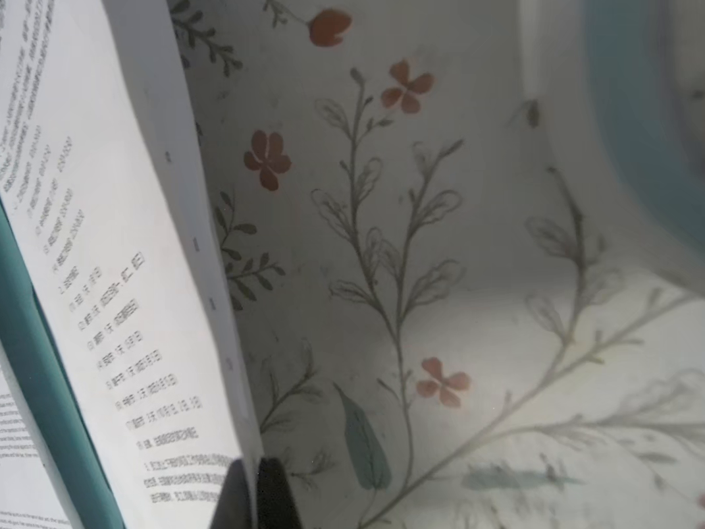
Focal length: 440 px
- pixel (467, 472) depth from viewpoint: 14.0cm
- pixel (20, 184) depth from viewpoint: 17.3cm
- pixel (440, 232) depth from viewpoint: 12.2cm
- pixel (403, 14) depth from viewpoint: 11.0cm
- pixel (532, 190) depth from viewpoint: 11.2cm
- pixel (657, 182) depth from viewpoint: 7.3cm
